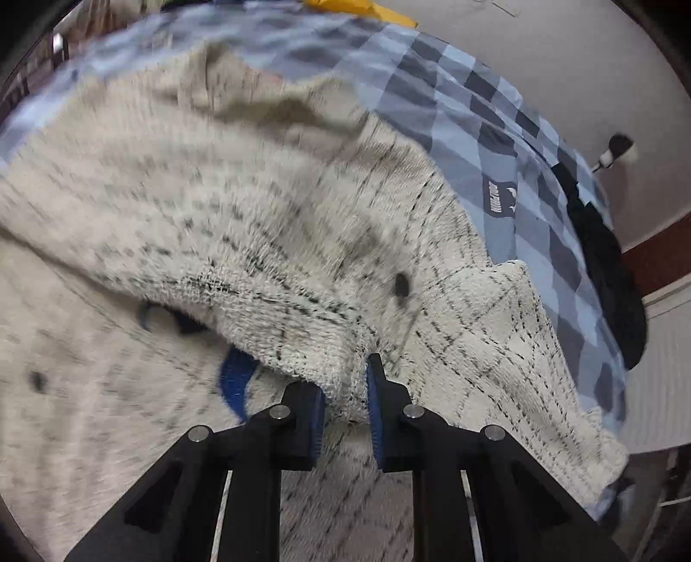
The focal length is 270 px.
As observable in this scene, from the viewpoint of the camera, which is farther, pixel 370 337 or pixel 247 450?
pixel 370 337

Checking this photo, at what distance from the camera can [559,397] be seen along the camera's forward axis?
163 mm

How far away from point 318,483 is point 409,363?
0.088 m

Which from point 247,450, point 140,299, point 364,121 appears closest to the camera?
point 247,450

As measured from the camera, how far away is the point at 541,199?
1.037 ft

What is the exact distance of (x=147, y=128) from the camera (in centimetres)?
14.7

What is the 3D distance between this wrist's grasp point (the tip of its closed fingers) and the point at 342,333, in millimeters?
19

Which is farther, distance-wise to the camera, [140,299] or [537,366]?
[537,366]

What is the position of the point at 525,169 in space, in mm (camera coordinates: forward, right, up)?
(330, 295, 203)

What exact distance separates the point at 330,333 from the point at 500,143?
0.405 m

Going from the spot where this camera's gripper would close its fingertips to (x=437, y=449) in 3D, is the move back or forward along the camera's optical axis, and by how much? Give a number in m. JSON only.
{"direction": "back", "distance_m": 0.065}

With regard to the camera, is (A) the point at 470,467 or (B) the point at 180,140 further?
(B) the point at 180,140

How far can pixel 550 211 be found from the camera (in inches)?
12.43

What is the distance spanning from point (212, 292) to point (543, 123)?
83.5 cm

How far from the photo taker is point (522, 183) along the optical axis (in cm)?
30.4

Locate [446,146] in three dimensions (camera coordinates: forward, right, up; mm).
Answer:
(270, 121, 176)

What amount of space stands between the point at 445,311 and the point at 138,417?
0.650ft

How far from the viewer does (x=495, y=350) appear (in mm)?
166

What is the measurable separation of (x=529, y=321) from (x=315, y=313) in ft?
0.574

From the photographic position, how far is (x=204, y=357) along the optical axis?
0.124 m

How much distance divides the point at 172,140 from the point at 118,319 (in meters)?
0.140

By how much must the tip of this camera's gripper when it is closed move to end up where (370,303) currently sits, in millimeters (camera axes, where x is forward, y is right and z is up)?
(28, 13, 30)

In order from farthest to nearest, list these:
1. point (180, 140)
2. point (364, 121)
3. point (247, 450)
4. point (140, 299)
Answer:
point (364, 121), point (180, 140), point (140, 299), point (247, 450)

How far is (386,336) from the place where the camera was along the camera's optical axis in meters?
0.154

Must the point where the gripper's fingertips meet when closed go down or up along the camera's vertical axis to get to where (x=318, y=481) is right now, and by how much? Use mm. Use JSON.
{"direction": "down", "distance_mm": 65}

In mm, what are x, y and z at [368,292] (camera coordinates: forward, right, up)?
(159, 13, 0)

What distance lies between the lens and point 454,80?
40.4 centimetres
